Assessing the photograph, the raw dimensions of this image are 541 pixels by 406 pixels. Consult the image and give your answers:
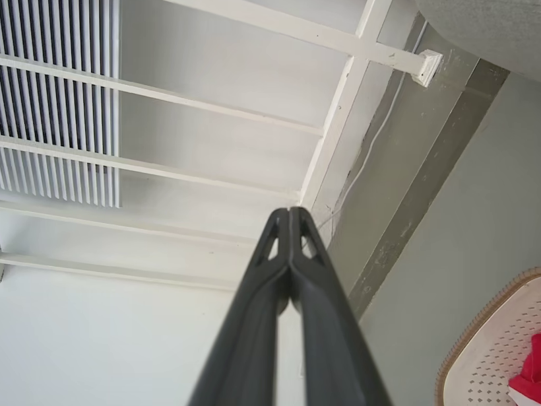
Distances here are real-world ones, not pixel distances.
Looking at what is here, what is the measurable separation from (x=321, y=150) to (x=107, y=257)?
0.722 metres

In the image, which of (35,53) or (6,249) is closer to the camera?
(35,53)

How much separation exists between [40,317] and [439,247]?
1073 mm

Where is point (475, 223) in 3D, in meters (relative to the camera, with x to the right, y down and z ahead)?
(0.379, 0.038, 0.583)

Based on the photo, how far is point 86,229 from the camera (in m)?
0.995

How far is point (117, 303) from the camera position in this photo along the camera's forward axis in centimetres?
98.8

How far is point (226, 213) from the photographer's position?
3.701 feet

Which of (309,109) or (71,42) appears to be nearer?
(71,42)

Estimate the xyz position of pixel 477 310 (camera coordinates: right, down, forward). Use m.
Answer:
(0.360, 0.188, 0.551)

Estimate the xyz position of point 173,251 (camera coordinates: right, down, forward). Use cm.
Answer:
(-31.1, 15.5, 104.7)

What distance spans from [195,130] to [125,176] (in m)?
0.285

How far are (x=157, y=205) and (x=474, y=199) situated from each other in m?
0.897

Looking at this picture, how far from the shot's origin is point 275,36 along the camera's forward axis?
0.845m

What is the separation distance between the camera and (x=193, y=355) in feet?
3.334

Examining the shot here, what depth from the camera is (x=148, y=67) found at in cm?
88.0

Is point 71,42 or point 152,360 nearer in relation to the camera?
point 71,42

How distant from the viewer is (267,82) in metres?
0.914

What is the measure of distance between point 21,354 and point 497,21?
1232 millimetres

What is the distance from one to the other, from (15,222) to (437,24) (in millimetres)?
1144

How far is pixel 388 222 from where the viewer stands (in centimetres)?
74.7

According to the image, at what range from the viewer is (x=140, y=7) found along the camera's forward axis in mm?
798
